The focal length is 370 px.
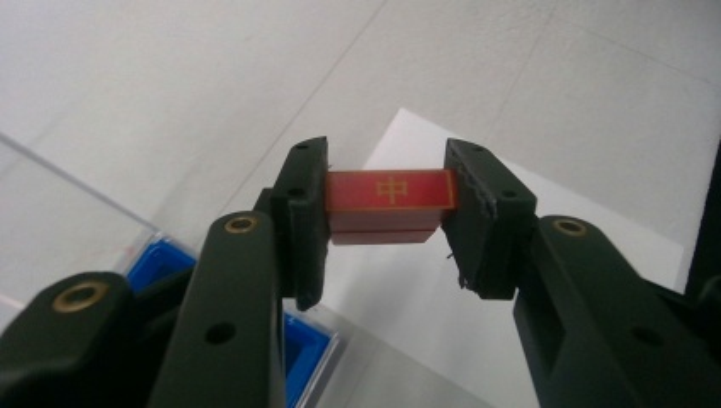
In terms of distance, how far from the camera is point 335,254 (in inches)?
6.54

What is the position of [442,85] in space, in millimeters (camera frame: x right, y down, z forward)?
(45, -65, 202)

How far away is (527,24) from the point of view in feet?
0.723

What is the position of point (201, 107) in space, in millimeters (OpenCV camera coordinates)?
(-84, -51, 194)

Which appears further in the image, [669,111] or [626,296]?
[669,111]

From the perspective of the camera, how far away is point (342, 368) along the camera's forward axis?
0.489 ft

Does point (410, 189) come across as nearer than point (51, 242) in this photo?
Yes

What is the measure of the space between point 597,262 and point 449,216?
0.042 meters

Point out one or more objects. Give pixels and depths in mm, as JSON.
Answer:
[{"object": "small red rectangular tile", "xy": [390, 194], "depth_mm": 100}, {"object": "blue tray", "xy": [162, 259], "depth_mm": 147}]

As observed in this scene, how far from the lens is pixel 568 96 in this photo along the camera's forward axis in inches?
7.96

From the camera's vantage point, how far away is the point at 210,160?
0.182 meters

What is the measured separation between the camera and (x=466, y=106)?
0.647 ft

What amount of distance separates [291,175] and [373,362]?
9.6 centimetres

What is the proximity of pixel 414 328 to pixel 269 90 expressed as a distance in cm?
14.1

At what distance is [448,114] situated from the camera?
0.640 feet

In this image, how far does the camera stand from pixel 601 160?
18.8cm

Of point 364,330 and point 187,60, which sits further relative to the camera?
point 187,60
